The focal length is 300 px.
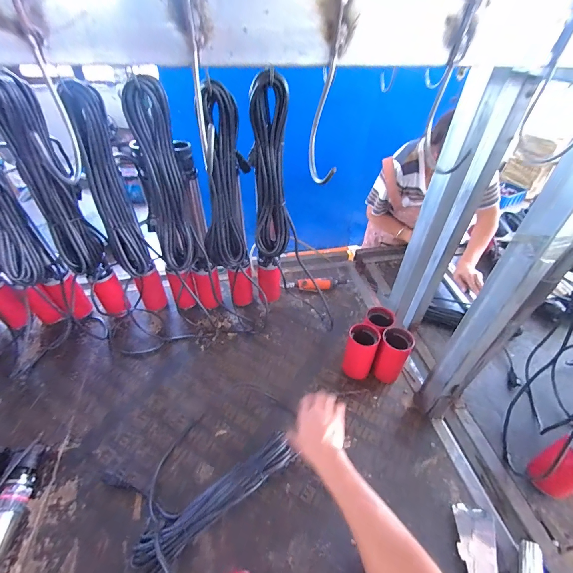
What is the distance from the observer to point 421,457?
27.64 inches

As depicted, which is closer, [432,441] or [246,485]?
[246,485]

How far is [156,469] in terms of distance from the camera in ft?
2.206

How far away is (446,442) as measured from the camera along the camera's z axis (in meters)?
0.732

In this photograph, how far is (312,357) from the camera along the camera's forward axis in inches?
35.33

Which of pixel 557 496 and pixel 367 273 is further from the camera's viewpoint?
pixel 367 273

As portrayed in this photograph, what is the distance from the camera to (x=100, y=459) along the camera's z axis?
682 mm

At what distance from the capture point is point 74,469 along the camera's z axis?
0.673 metres

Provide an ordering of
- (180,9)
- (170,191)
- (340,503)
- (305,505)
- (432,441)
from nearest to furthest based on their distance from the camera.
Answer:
1. (180,9)
2. (340,503)
3. (170,191)
4. (305,505)
5. (432,441)

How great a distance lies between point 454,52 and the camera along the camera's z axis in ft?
0.796

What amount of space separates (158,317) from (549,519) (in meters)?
1.108

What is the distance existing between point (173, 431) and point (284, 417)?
0.892 feet

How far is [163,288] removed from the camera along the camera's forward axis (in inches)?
40.76

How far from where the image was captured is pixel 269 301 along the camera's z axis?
106.0cm

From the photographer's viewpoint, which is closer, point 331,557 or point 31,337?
point 331,557

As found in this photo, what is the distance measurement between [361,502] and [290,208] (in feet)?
6.728

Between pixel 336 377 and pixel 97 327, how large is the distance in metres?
0.756

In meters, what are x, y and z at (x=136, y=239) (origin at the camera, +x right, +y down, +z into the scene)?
(-0.312, -0.099, 0.634)

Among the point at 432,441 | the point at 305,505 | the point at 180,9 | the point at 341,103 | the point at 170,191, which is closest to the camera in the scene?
the point at 180,9

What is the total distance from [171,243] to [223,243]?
0.343 feet

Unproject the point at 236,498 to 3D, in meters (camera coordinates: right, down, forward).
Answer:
(-0.100, 0.428, 0.614)

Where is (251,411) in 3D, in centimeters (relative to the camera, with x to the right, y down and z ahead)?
(-9.1, 32.3, 78.6)

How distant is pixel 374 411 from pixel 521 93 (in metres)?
0.746
